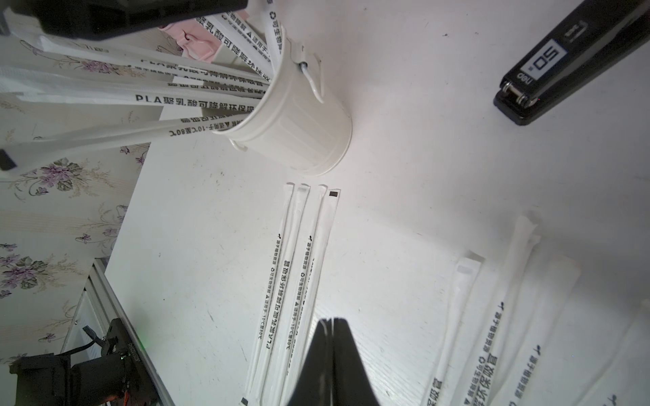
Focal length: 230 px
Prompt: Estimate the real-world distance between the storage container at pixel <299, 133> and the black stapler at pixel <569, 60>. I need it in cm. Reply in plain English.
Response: Straight line: 18.2 centimeters.

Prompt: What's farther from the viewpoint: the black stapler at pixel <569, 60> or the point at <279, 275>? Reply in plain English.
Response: Probably the point at <279, 275>.

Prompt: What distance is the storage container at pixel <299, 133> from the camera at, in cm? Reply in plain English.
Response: Roughly 19.4 centimeters from the viewpoint.

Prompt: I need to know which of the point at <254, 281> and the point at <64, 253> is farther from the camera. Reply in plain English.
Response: The point at <64, 253> is deeper.

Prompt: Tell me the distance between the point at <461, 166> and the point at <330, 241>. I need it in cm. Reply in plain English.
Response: It comes to 13.8 centimeters.

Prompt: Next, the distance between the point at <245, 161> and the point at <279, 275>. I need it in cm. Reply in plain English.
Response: Around 16.7 centimeters.

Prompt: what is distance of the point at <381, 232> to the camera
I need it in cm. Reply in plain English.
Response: Roughly 21.6 centimeters from the viewpoint.

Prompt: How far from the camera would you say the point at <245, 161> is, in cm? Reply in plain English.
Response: Its depth is about 33.6 centimeters.

